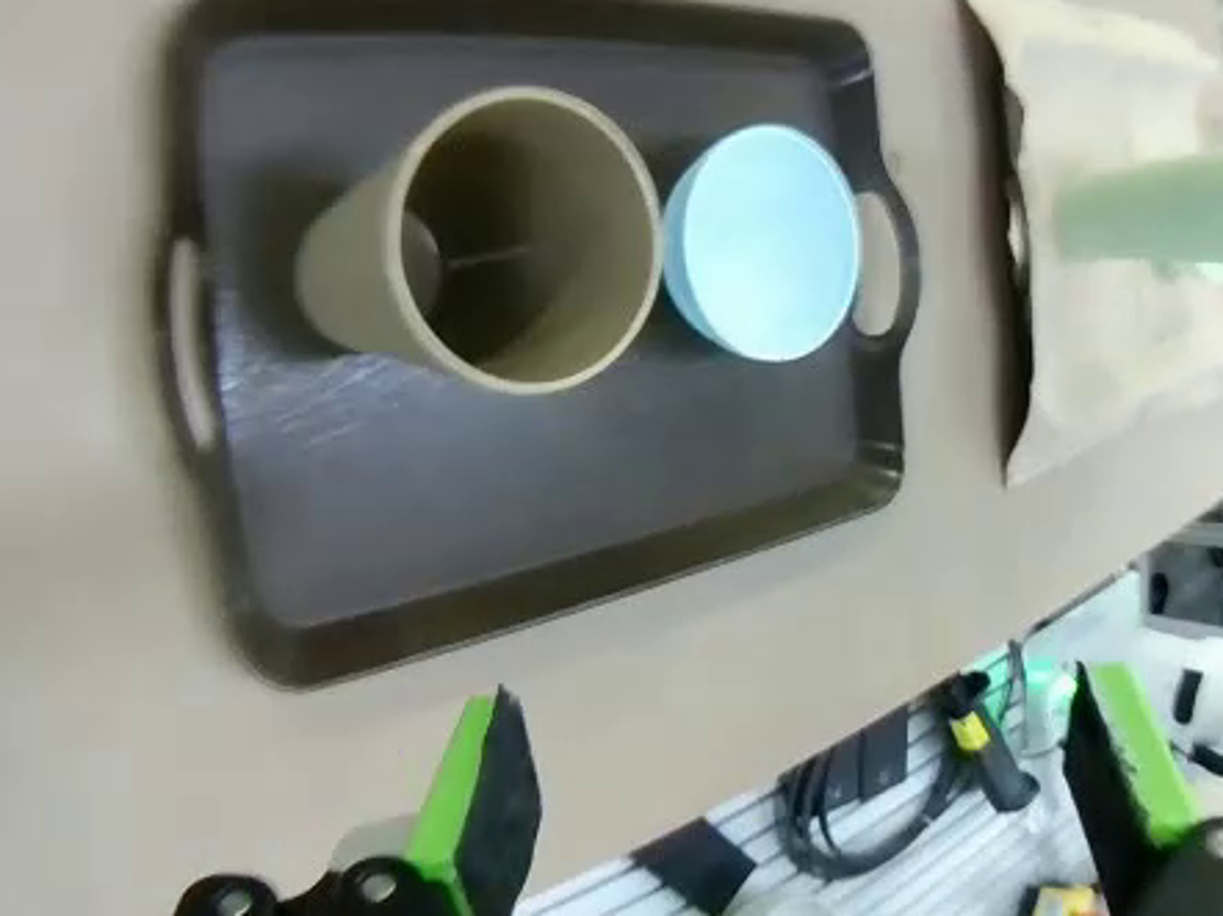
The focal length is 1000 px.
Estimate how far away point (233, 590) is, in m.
0.357
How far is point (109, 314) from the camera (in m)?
0.338
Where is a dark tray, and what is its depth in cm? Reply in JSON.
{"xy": [405, 510], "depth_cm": 42.1}
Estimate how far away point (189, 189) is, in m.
0.347
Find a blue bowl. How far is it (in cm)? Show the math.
Position in the image: (762, 214)
Edge pixels: (762, 125), (762, 361)
Apparent size = 361 - 125 = 236 px
Real size ≈ 11.3 cm
Depth = focal length · real size / apparent size = 1000 · 11.3 / 236 = 47.9 cm
